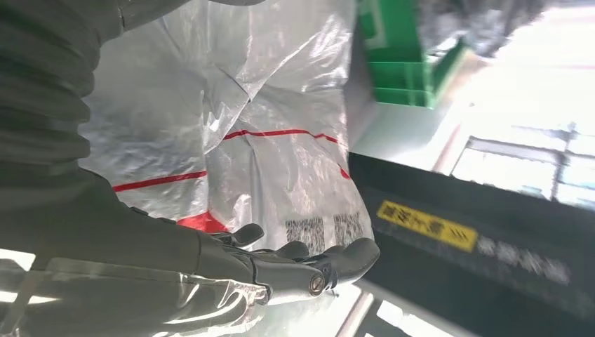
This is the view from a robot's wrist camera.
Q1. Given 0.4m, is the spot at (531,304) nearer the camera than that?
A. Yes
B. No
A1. A. Yes

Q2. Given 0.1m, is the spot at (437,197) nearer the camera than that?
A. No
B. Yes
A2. A. No

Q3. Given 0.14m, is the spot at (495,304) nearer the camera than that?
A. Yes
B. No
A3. B. No

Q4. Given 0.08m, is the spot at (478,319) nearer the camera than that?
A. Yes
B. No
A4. B. No

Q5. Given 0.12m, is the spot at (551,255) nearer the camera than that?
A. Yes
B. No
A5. B. No

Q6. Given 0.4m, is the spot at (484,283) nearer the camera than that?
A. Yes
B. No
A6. A. Yes

